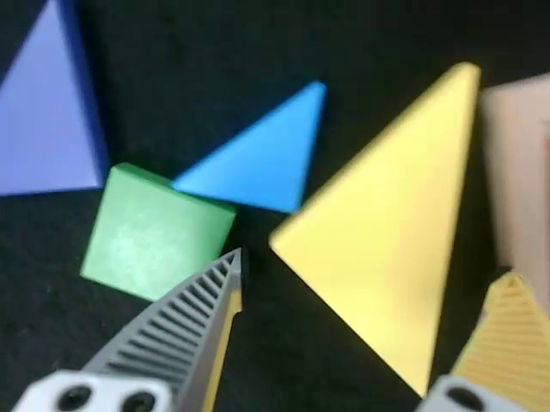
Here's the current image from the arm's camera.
Question: Compute the depth of the green square located at 150,233 in camera coordinates.
Answer: approx. 105 mm

Question: Does the green square located at 150,233 measure less than 20 mm from side to side?
Answer: nope

Question: Say how far the purple triangle located at 44,112 is from the green square located at 150,233.
Answer: approx. 40 mm

